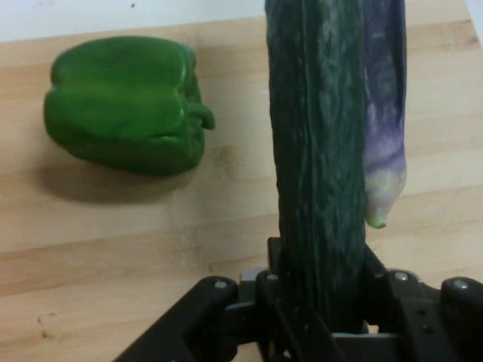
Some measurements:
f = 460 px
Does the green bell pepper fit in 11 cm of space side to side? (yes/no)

Yes.

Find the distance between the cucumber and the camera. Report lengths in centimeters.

13.5 cm.

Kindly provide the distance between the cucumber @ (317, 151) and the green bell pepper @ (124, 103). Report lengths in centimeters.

12.0 cm.

